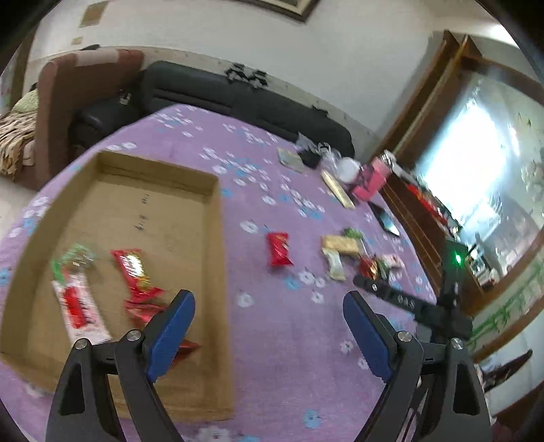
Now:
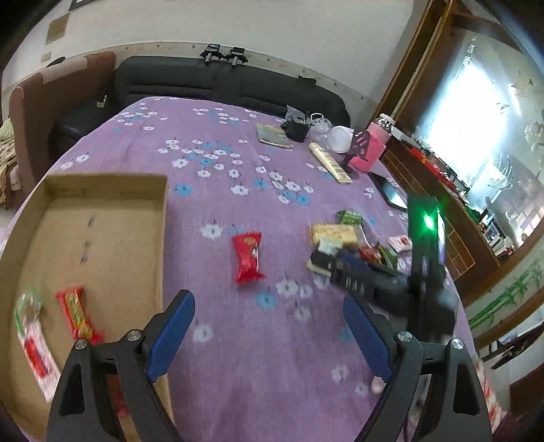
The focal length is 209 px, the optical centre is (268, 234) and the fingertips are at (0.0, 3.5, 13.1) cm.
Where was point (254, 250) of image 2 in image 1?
[285, 245]
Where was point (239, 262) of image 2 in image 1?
[272, 252]
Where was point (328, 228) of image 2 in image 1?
[337, 238]
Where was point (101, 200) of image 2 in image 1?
[152, 185]
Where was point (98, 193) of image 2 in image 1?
[150, 178]
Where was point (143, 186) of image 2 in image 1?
[193, 181]
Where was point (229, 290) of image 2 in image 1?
[264, 271]
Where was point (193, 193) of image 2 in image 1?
[233, 196]
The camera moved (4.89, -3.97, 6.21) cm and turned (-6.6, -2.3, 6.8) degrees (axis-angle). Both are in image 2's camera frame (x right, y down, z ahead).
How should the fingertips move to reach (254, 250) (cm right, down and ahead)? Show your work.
Same point in image 1: (285, 245)
Lens distortion: small
Without the rotation = (285, 245) rotated by (6.6, 2.3, -6.8) degrees = (293, 218)
Shift in x = 293 − 254 = 39 px
Pixels from centre = 293 − 268 = 25 px
Depth = (focal length × move right − pixels from centre × move ahead) ÷ shift = (209 × 4.89 − 25 × 6.21) ÷ 39 = (1022.01 − 155.25) ÷ 39 = 866.76 ÷ 39 = 22.2 cm
Right of the camera = (x − centre x) × depth ÷ focal length = (254 − 268) × 22.2 ÷ 209 = -1.5 cm
Down from the camera = (y − centre y) × depth ÷ focal length = (250 − 234) × 22.2 ÷ 209 = 1.7 cm
From the fingertips = (right, down, depth) − fingertips = (-1.5, 1.7, 22.2) − (0.0, 3.5, 13.1) = (-1.5, -1.8, 9.1) cm
Between the fingers? no
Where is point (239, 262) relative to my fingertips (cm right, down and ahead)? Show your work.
Same point in image 1: (272, 252)
Lens distortion: small
Without the rotation = (272, 252) rotated by (6.6, 2.3, -6.8) degrees = (281, 227)
Shift in x = 281 − 239 = 42 px
Pixels from centre = 281 − 268 = 13 px
Depth = (focal length × move right − pixels from centre × move ahead) ÷ shift = (209 × 4.89 − 13 × 6.21) ÷ 42 = (1022.01 − 80.73) ÷ 42 = 941.28 ÷ 42 = 22.4 cm
Right of the camera = (x − centre x) × depth ÷ focal length = (239 − 268) × 22.4 ÷ 209 = -3.1 cm
Down from the camera = (y − centre y) × depth ÷ focal length = (262 − 234) × 22.4 ÷ 209 = 3.0 cm
From the fingertips = (right, down, depth) − fingertips = (-3.1, 3.0, 22.4) − (0.0, 3.5, 13.1) = (-3.1, -0.5, 9.3) cm
Between the fingers? no
